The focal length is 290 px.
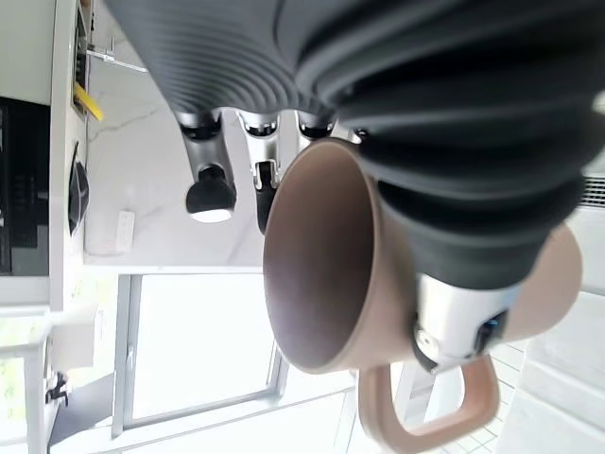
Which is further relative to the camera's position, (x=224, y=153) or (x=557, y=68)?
(x=224, y=153)

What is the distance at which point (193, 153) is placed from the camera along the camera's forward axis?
4.87 inches

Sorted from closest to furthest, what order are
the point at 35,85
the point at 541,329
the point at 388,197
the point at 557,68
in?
the point at 557,68
the point at 388,197
the point at 541,329
the point at 35,85

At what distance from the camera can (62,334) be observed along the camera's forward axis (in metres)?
1.09

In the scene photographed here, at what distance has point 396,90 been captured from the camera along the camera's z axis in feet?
0.18

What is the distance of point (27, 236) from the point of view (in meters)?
0.90

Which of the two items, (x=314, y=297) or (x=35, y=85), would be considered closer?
(x=314, y=297)

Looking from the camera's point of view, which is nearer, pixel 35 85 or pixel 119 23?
pixel 119 23

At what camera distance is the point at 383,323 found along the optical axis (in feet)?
0.29

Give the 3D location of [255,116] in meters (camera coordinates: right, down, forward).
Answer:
(-0.021, -0.050, 0.115)

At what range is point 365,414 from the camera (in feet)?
0.32

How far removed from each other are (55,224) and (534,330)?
46.10 inches

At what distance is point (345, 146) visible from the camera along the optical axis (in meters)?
0.10

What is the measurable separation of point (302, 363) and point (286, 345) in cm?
1.3

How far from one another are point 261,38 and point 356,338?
79mm

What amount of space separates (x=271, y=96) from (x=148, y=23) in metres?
0.03

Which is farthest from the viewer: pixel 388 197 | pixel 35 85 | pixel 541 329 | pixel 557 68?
pixel 35 85

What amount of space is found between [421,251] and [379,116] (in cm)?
3.3

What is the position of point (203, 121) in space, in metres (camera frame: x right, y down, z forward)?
(-0.038, -0.045, 0.107)

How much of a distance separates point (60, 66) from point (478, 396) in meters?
1.18

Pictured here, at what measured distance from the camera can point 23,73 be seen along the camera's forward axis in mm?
809

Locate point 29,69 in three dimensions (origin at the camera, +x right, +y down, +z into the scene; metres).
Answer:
(-0.785, -0.494, 0.813)

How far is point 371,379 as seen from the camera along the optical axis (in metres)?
0.10
